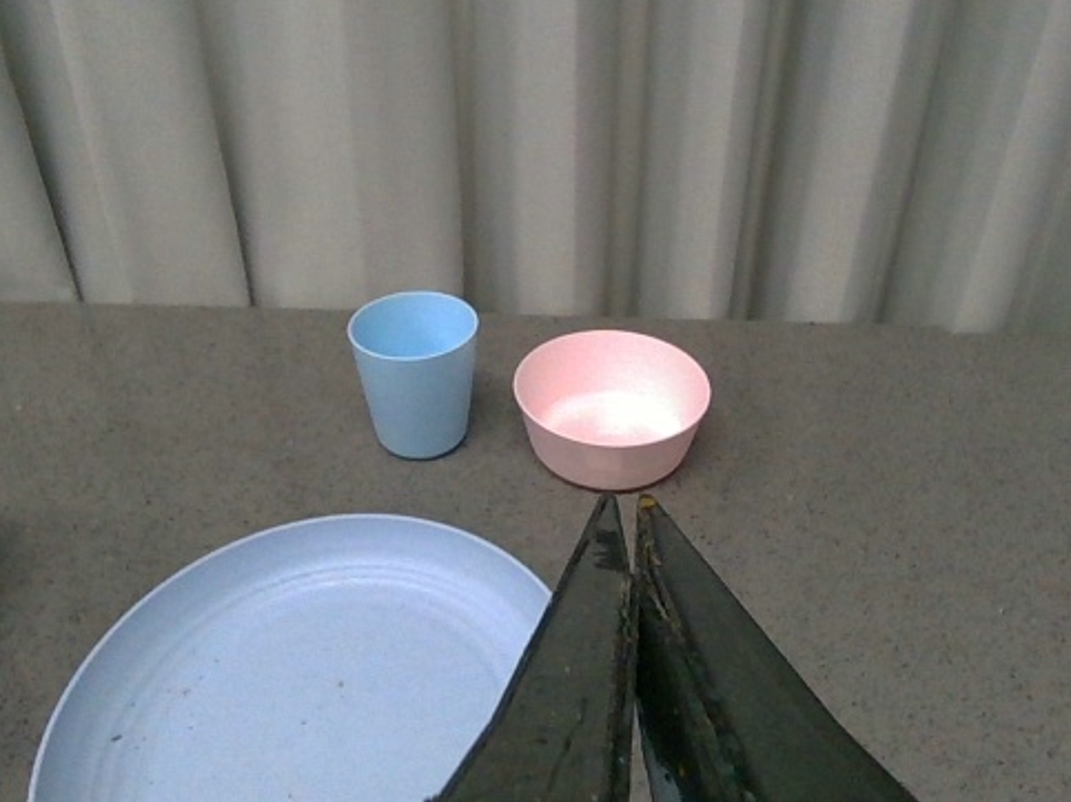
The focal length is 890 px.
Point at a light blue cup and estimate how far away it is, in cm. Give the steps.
Location: (409, 331)
Opposite edges: (413, 291), (413, 457)
Span in the image = 457 − 291 = 166 px
True span ≈ 10.7 cm
Depth = focal length × true span ÷ span in the image = 890 × 10.7 ÷ 166 = 57.4 cm
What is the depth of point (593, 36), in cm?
61.2
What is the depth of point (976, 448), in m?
0.56
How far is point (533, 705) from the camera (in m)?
0.07
